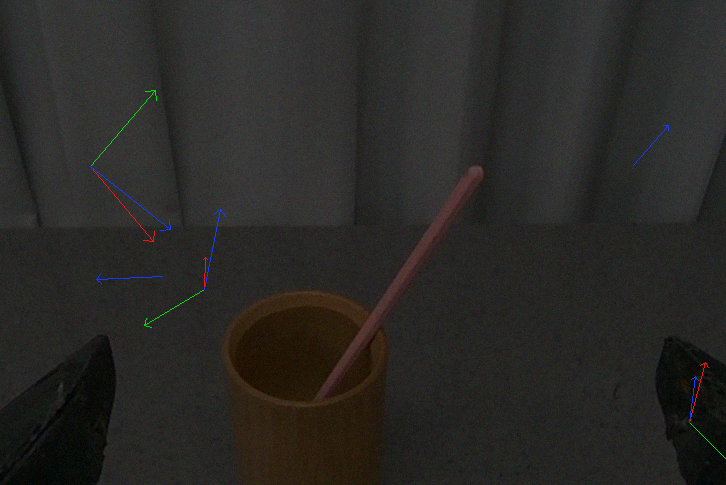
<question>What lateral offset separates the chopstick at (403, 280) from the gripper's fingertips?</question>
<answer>Right: 32 millimeters</answer>
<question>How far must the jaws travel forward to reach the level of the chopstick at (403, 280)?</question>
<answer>Around 176 millimeters</answer>
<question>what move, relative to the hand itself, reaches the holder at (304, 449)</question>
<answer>Left: 15 millimeters, down: 181 millimeters, forward: 132 millimeters</answer>
